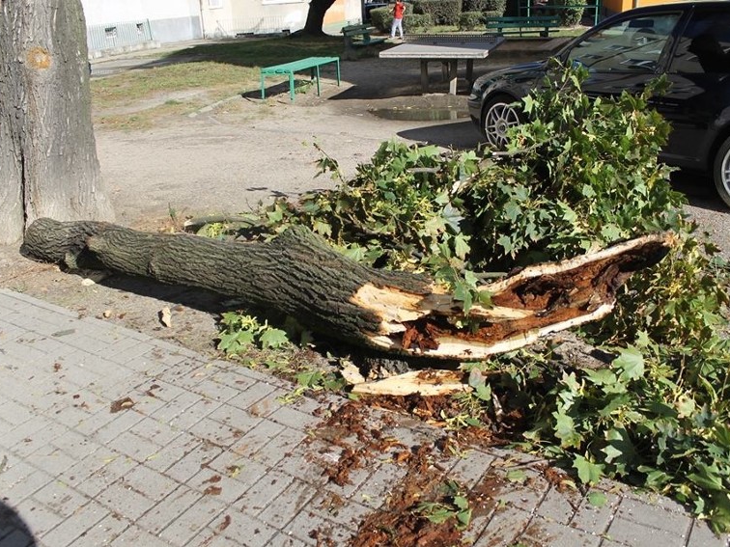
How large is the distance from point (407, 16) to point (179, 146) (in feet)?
82.2

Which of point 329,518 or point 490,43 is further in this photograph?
point 490,43

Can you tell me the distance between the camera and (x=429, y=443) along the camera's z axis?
152 inches

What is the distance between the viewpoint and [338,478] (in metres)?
3.59

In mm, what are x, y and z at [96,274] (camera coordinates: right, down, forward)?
(-2353, 9, 6464)

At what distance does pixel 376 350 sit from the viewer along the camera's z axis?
14.5ft

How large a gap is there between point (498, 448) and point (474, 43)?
1280 cm

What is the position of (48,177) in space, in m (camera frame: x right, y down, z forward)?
(-2.98, -0.90, 6.96)

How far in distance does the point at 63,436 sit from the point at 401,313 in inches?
79.5

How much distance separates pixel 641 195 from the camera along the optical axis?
4.92m

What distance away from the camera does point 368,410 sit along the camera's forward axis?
13.7 ft

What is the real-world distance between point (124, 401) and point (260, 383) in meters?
0.82

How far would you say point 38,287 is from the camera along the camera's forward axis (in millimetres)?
6375

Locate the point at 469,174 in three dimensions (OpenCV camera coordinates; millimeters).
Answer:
(721, -684, 5081)

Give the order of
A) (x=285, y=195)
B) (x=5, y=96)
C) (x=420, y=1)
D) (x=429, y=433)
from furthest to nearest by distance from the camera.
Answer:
(x=420, y=1) → (x=285, y=195) → (x=5, y=96) → (x=429, y=433)

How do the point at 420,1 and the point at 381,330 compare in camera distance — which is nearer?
the point at 381,330

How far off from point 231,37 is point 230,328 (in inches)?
1352

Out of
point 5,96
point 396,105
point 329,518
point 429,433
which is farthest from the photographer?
point 396,105

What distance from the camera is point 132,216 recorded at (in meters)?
7.86

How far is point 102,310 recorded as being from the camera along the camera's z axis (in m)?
5.86

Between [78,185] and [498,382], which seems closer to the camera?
[498,382]

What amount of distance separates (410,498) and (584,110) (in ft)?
10.5

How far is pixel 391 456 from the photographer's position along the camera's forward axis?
3.77 m
